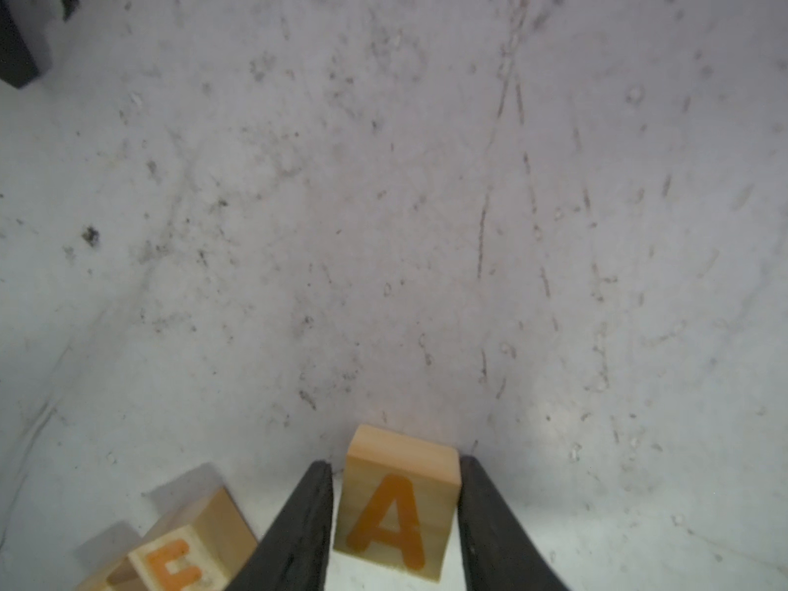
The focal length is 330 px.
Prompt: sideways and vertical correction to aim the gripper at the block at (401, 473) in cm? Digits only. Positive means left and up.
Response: -0.2, 1.0

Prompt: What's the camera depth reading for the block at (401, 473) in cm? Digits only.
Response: 8.5

